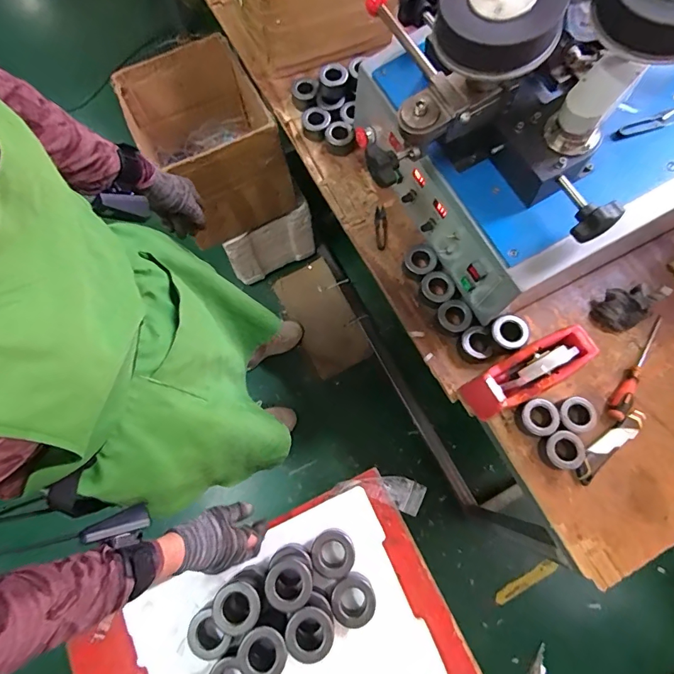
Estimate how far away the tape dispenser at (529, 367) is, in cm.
70.5
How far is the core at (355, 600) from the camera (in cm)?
58.8
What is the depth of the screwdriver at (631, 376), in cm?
73.6
